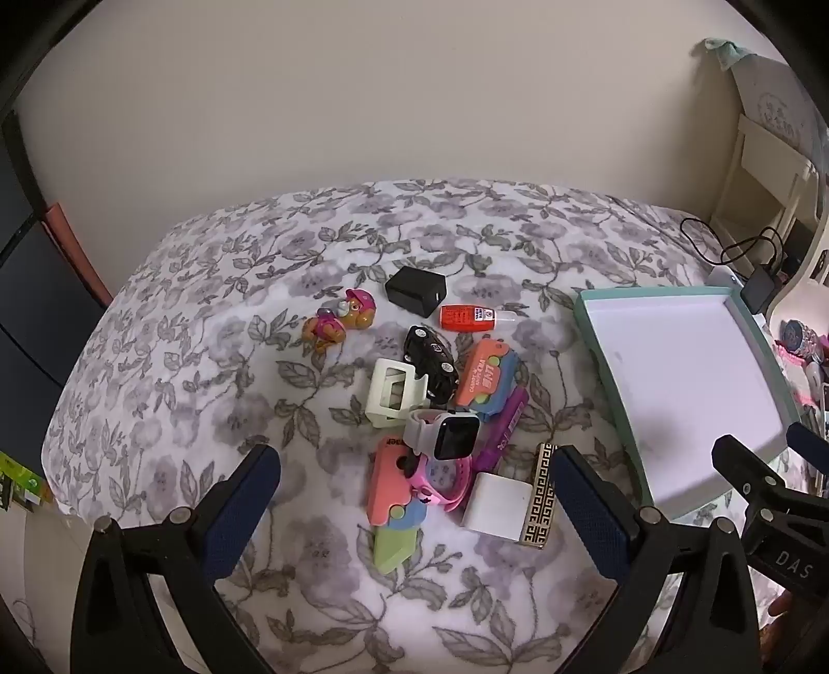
Q: With the gripper camera view in mind, would the black toy car be narrower than 0.7 inches?
A: no
Q: For the toy pup, the stationary target, which direction must the orange glue bottle be moved horizontally in the image?
A: left
Q: Against the black charger block at (415, 290) as a reference, what is the depth of the gold-patterned box at (542, 497) relative to the camera? Answer farther or closer.
A: closer
Q: The white cube at (497, 506) is fixed in place; which horizontal direction should the toy pup be shifted to reach it?
A: right
Q: To end up at the toy pup, should the gold-patterned box at (542, 497) be nudged left or right?
A: left
